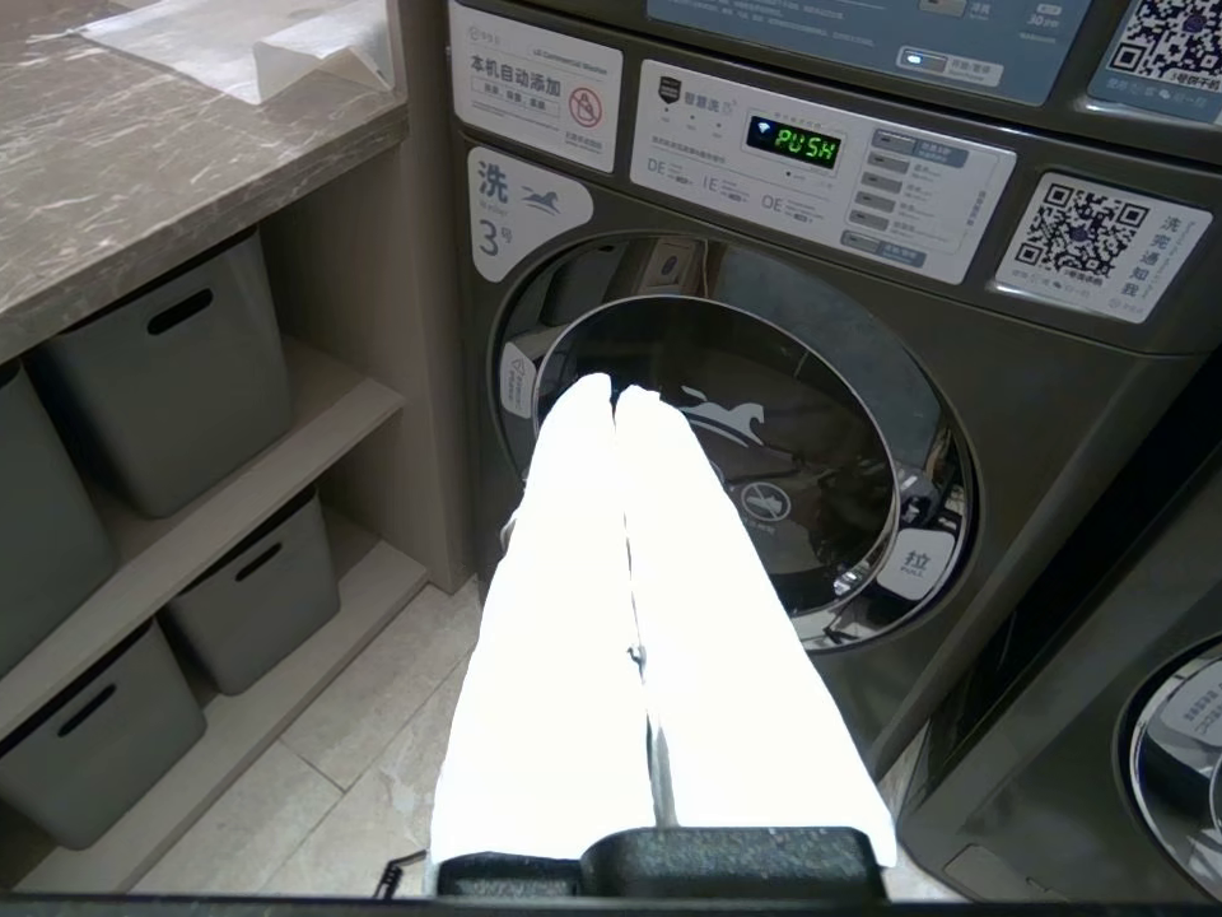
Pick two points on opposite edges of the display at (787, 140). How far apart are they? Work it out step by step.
Actual size ≈ 6.7 cm
Edge pixels: (748, 130), (837, 154)
Size in pixels = √((837 - 748)² + (154 - 130)²) = 92 px
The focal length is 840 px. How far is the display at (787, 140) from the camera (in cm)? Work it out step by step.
Distance from the camera = focal length × actual size / size in pixels = 840 × 6.7 / 92 = 61.2 cm
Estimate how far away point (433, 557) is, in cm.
140.2
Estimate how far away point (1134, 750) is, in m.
0.791
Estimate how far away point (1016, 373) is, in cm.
64.4
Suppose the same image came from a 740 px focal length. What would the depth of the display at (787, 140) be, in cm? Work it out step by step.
Distance from the camera = focal length × actual size / size in pixels = 740 × 6.7 / 92 = 53.9 cm
